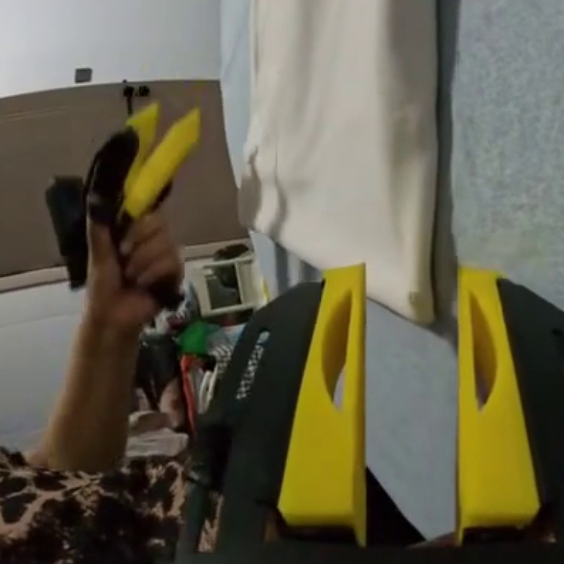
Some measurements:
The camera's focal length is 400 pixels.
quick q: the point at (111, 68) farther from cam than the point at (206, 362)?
Yes.
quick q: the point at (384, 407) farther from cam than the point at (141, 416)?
No.
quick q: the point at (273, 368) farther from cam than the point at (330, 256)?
No.
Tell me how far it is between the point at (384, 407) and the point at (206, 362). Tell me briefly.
About 1.35m, straight-line.
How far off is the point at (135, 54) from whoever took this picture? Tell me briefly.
It's roughly 2.65m from the lens.
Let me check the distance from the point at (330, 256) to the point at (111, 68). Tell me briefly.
The distance is about 3.09m.
